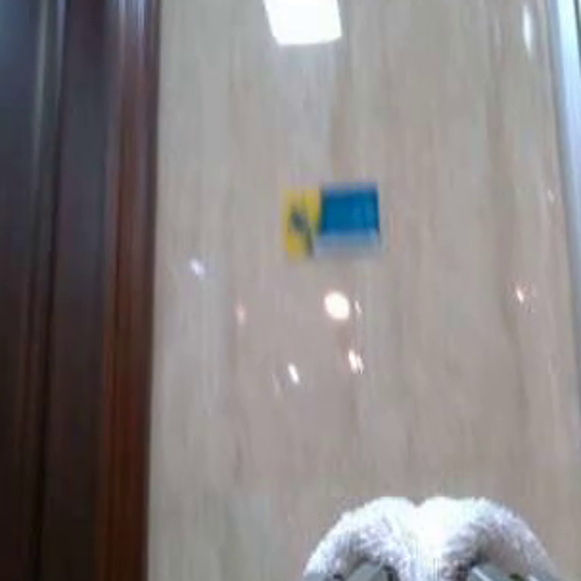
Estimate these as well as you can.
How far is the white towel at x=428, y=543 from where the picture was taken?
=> 18.0 centimetres
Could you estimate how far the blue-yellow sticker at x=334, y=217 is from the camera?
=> 77.5 centimetres
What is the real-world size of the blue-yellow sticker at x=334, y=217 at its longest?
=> 11.6 centimetres
